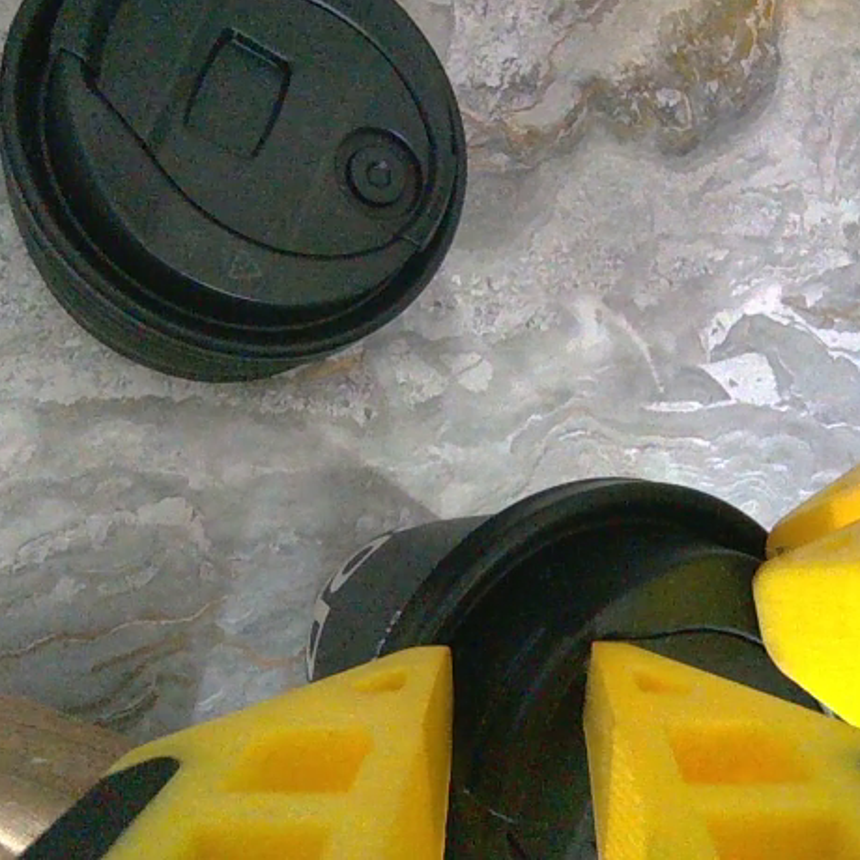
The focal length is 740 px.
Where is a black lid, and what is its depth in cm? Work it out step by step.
Pixel: (232, 135)
Endpoints: (8, 171), (462, 171)
Apparent size = 462 - 8 = 454 px
True size ≈ 8.4 cm
Depth = focal length * true size / apparent size = 740 * 8.4 / 454 = 13.7 cm
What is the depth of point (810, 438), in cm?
28.4
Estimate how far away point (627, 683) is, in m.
0.078
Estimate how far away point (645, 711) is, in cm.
7.2
